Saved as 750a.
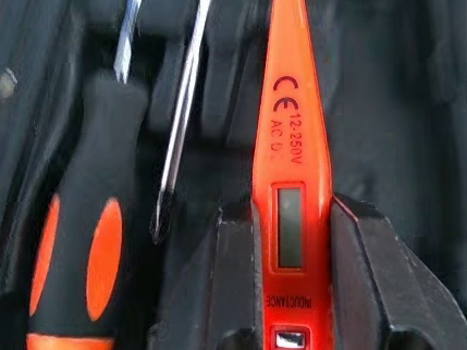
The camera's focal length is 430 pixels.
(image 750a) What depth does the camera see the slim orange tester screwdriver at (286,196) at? 9.2cm
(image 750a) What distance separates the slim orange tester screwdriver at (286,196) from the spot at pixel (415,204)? 5.6cm
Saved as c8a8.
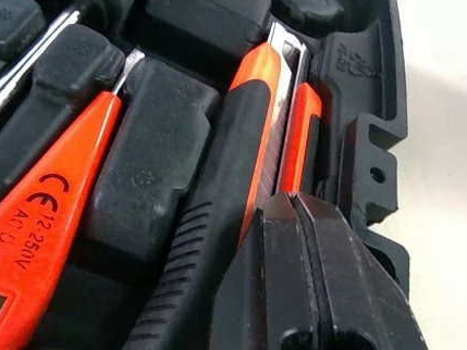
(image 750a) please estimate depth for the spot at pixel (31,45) 12.5cm
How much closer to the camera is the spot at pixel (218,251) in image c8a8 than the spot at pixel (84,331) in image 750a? 2.1cm
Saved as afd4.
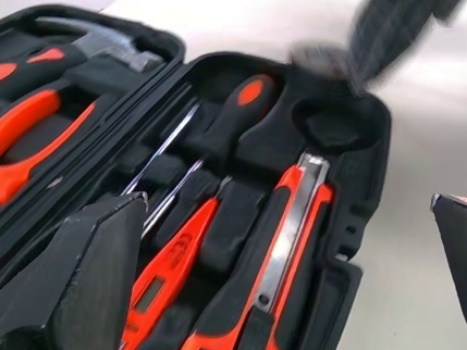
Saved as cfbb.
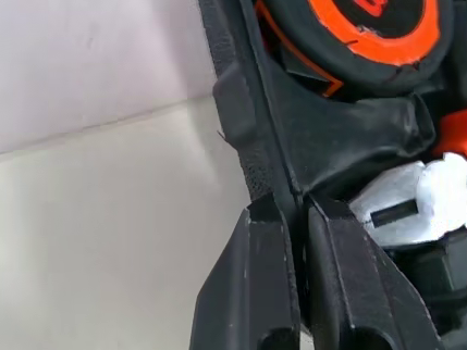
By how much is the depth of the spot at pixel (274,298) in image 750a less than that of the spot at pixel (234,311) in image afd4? 8.2cm
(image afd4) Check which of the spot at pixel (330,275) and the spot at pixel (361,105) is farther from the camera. the spot at pixel (361,105)
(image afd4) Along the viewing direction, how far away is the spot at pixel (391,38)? 23.5cm
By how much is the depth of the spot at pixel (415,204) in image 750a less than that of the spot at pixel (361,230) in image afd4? 7.4cm
